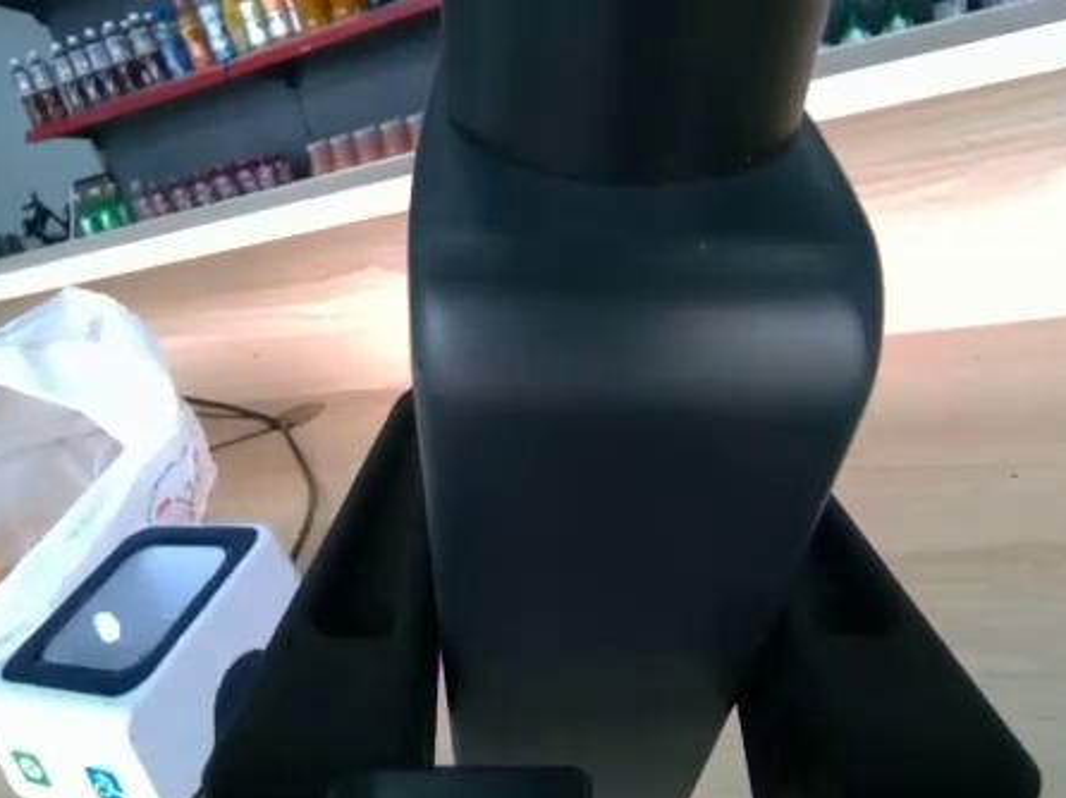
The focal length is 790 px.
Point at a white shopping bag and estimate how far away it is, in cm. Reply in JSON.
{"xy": [25, 474], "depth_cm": 61.0}
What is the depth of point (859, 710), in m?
0.074
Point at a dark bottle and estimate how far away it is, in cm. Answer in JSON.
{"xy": [646, 271], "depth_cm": 5.5}
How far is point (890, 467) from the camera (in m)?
0.380
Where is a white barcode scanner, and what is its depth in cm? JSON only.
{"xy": [94, 708], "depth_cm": 28.3}
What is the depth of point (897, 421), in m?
0.411
